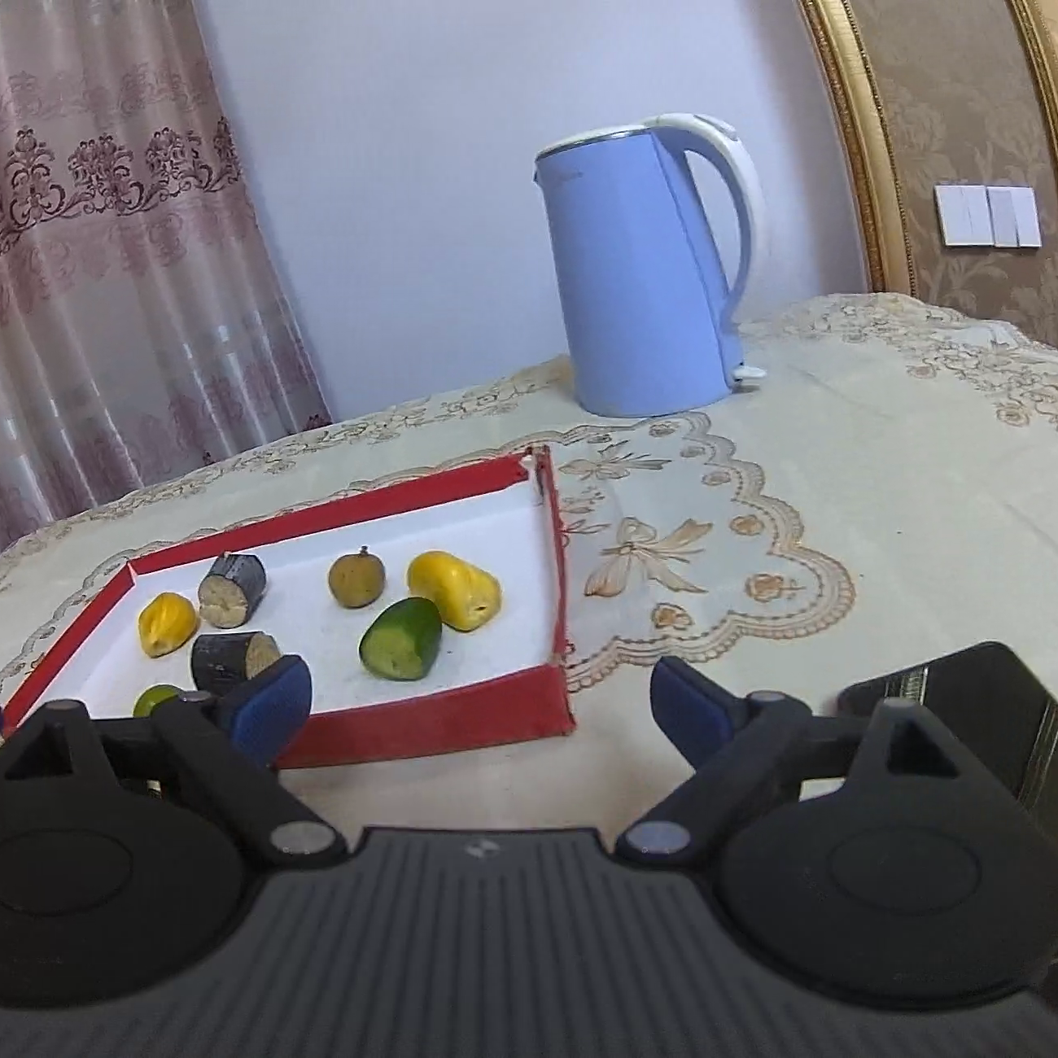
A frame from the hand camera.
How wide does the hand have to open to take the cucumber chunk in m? 0.033
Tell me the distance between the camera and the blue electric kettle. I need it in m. 0.427
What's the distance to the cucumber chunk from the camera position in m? 0.244
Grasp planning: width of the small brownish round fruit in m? 0.032
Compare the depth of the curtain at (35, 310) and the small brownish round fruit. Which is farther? curtain
